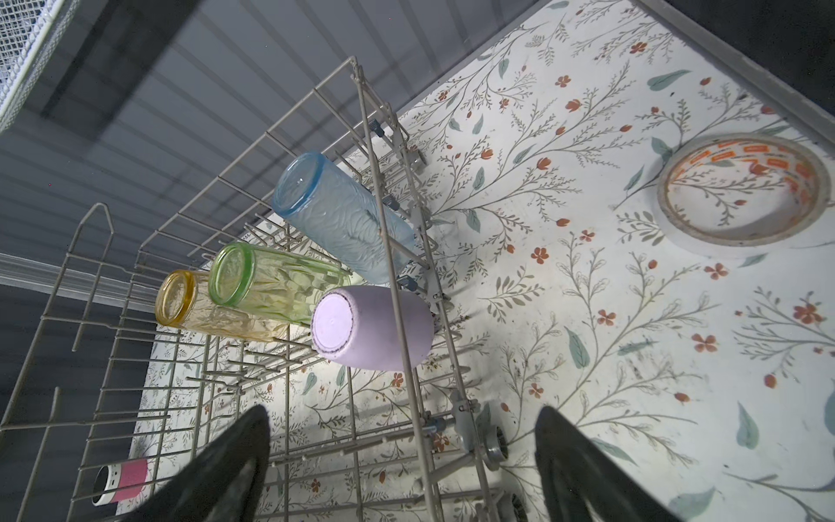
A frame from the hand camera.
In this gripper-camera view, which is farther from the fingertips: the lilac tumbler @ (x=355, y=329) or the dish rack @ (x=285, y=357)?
the dish rack
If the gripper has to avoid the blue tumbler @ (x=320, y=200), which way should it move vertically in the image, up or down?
down
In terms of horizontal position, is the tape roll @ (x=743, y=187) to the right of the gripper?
yes
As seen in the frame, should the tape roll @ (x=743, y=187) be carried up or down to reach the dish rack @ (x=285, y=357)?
down
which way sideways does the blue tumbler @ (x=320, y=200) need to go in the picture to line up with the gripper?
right
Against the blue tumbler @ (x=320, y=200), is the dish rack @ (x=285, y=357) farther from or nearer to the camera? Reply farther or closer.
farther
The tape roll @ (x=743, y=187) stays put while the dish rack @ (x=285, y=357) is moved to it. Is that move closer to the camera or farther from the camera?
closer
